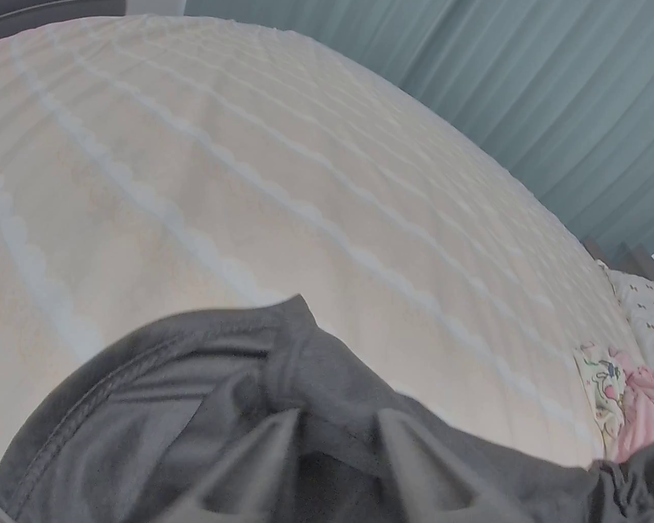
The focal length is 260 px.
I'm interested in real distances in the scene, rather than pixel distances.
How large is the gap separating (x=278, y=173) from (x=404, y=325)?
153 mm

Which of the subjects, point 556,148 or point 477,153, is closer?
point 477,153

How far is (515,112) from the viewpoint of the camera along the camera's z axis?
0.98 meters

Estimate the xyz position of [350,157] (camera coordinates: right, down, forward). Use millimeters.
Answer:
(26, -116, 286)

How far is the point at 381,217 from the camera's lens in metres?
0.23

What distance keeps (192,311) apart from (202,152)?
141 mm

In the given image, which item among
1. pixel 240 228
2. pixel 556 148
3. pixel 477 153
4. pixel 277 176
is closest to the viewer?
pixel 240 228

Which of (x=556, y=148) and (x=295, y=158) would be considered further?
(x=556, y=148)

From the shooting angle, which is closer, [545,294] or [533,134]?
[545,294]

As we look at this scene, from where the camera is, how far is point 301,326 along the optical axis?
126 millimetres

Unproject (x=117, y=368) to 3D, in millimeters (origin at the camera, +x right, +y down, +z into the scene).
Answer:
(-81, 40, 82)

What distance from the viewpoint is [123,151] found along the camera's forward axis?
0.526ft

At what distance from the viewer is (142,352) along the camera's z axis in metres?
0.09

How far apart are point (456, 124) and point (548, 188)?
567 mm

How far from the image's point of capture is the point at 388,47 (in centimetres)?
107.6

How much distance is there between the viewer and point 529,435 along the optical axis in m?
0.14

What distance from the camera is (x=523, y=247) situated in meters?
0.37

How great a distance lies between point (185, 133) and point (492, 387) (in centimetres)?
31.6

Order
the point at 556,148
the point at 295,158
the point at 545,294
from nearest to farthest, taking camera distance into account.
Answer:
the point at 295,158 < the point at 545,294 < the point at 556,148

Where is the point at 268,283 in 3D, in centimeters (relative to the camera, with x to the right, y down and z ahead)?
(-3.3, 1.2, 14.4)

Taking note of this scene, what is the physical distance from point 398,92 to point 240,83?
0.72 metres

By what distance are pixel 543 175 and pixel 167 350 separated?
155.2cm

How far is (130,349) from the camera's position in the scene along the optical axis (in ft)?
0.28
